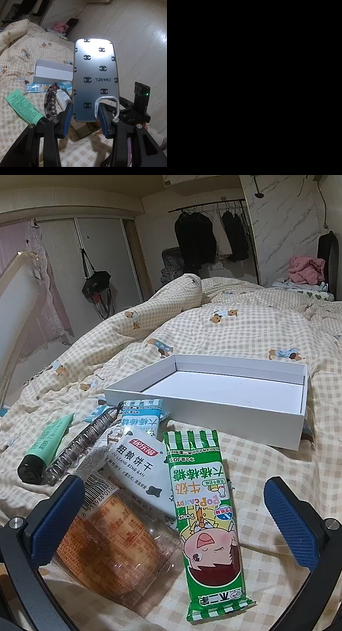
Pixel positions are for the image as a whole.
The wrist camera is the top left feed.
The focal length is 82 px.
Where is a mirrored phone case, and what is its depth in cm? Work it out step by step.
Pixel: (95, 76)
Opposite edges: (73, 80), (118, 79)
Apparent size = √((118 - 73)² + (80 - 79)²) = 45 px
True size ≈ 7.2 cm
Depth = focal length × true size / apparent size = 82 × 7.2 / 45 = 13.1 cm
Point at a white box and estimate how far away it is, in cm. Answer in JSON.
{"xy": [52, 72], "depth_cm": 39.1}
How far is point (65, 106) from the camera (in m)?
0.208
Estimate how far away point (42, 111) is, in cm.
17.8
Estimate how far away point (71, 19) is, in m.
1.482
